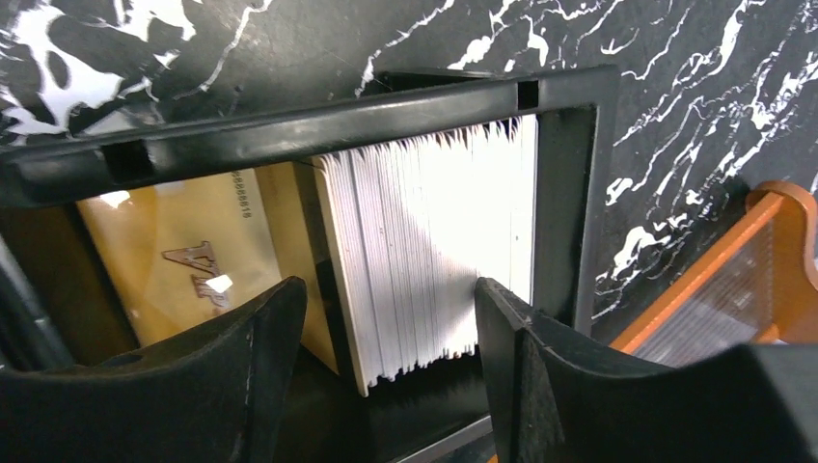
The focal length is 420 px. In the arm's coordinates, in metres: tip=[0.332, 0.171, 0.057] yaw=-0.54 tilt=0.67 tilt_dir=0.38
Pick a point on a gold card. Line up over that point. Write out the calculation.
Gold card: at (184, 261)
Where the gripper would land: (387, 285)
Error right in the picture ~ -0.064 m
Error up in the picture ~ 0.008 m
Picture right, in the arm's axes = (cos(yaw), sin(yaw)) = (cos(-0.54), sin(-0.54)) = (0.858, -0.514)
Picture up, in the arm's axes = (-sin(yaw), cos(yaw)) = (0.514, 0.858)
Move = error right * picture right + error up * picture up = -0.064 * (0.858, -0.514) + 0.008 * (0.514, 0.858) = (-0.051, 0.040) m
New position = tip + move = (0.332, 0.171) + (-0.051, 0.040) = (0.281, 0.211) m
Distance to move = sqrt((-0.051)**2 + 0.040**2) = 0.065 m
Lined up already (within 0.02 m)? 0.065 >= 0.02, so no
